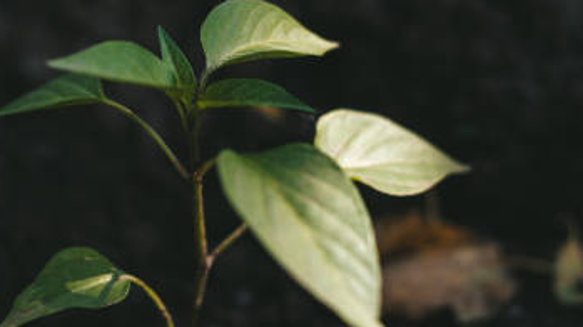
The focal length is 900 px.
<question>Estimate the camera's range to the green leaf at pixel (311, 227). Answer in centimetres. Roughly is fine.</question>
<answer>25 centimeters</answer>
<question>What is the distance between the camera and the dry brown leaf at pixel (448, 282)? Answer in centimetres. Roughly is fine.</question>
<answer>41 centimeters</answer>
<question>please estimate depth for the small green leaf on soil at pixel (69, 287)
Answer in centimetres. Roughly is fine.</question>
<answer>30 centimeters</answer>
